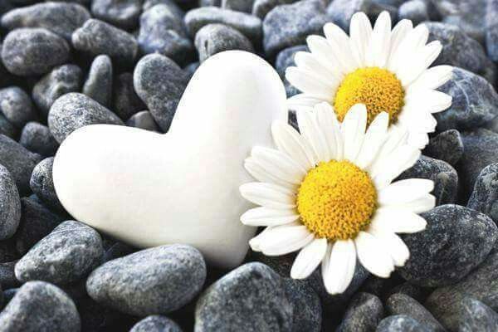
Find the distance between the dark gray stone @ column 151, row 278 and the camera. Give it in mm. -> 241
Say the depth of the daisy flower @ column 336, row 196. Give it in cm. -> 24.8
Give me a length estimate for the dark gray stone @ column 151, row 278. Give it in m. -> 0.028
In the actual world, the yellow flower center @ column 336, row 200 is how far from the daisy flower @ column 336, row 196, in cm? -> 0.1
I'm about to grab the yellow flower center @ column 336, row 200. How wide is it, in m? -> 0.019
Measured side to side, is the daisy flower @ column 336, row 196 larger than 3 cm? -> Yes
